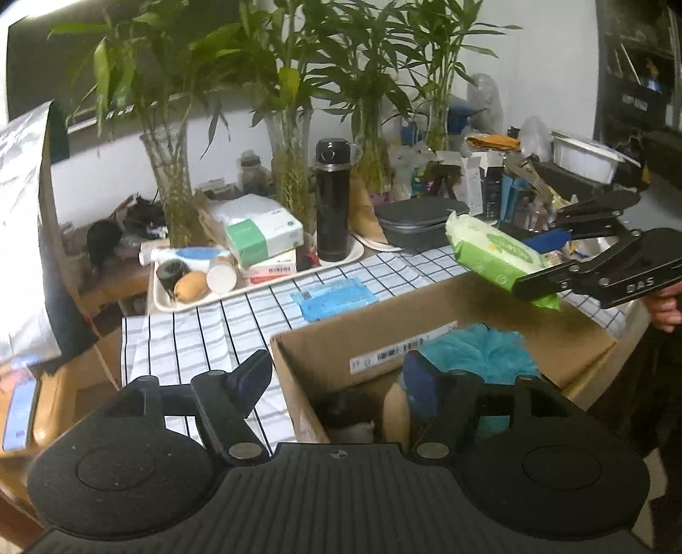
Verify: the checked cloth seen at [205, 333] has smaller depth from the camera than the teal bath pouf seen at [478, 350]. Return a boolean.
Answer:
False
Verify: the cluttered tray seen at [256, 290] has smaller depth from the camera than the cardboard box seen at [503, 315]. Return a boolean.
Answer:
False
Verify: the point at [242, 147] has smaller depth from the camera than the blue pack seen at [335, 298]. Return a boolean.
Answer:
False
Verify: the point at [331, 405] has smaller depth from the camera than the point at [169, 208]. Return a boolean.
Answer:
True
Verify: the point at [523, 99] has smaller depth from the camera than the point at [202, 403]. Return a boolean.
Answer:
False
